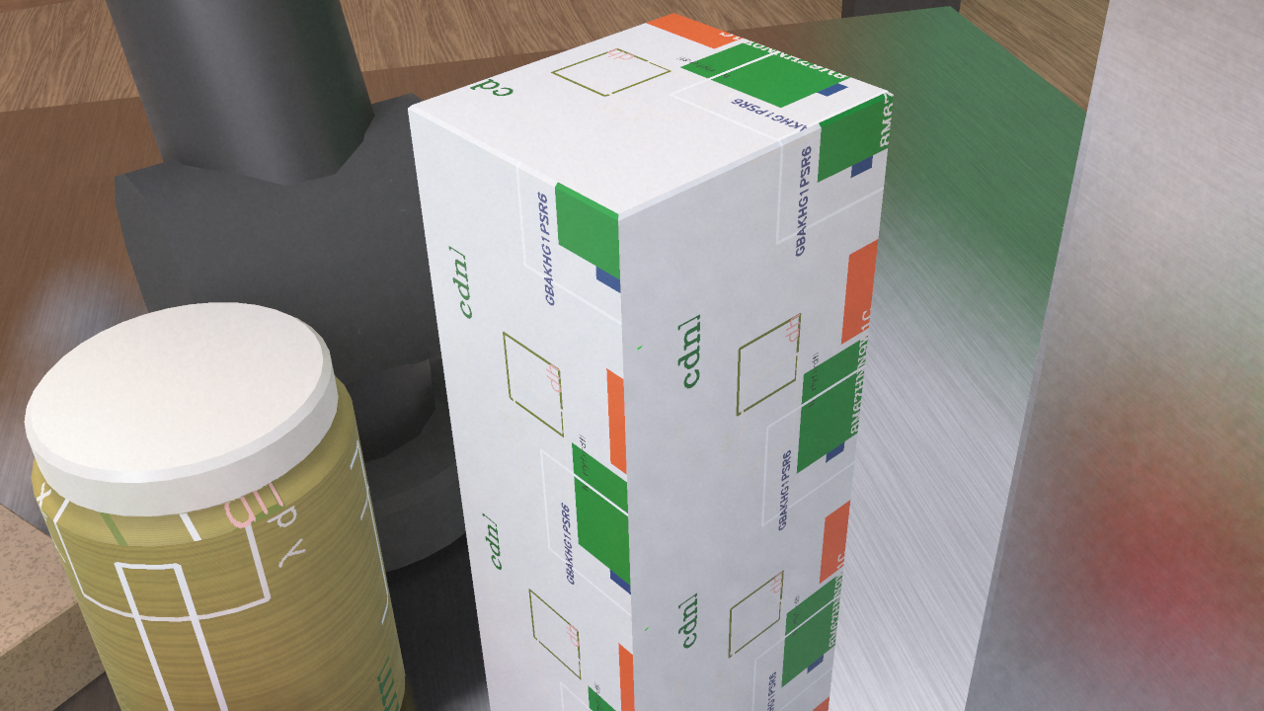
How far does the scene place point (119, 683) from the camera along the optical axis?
353mm

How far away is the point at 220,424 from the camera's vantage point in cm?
31.7

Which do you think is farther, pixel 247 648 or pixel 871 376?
pixel 871 376

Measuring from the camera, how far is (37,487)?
1.073ft

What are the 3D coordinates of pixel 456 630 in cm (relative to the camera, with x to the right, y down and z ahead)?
(-6.2, 9.7, 43.9)

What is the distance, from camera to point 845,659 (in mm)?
424

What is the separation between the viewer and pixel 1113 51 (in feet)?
0.54

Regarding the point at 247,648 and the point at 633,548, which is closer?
the point at 633,548

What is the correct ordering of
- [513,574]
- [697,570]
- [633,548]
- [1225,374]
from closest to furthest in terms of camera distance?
[1225,374], [633,548], [697,570], [513,574]

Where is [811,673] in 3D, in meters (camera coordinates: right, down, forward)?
(0.051, 0.091, 0.354)

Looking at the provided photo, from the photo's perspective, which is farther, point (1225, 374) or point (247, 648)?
point (247, 648)

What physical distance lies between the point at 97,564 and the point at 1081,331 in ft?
0.82

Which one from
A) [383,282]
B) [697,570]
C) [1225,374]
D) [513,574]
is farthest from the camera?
[383,282]

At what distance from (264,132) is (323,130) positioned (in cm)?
1.9

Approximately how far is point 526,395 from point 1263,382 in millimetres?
156

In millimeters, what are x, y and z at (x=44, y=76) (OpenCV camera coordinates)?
(-1179, -560, 2495)

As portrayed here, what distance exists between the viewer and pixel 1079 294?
18.1 centimetres

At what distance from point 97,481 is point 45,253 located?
0.41 meters

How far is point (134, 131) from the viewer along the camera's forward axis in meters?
0.78

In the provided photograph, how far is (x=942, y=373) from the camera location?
0.56 m

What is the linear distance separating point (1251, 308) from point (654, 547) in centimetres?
14.7

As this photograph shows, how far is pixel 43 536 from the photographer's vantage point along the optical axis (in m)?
0.43

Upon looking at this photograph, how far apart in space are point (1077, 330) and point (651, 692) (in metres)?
0.15
